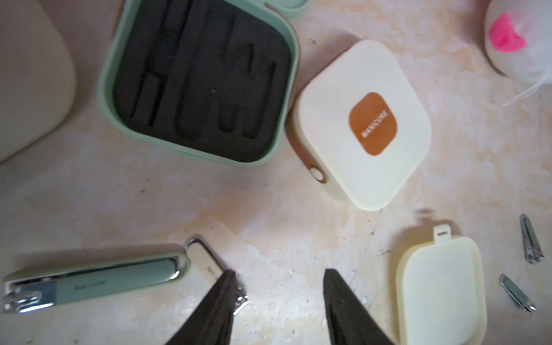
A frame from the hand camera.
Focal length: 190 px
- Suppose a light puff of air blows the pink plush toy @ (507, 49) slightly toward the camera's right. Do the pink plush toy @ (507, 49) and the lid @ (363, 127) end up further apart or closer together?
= further apart
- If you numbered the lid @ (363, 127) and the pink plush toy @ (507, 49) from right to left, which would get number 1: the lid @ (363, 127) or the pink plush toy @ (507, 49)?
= the pink plush toy
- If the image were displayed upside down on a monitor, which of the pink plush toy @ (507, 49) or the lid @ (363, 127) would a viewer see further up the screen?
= the lid
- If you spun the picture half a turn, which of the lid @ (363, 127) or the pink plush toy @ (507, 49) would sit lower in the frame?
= the pink plush toy
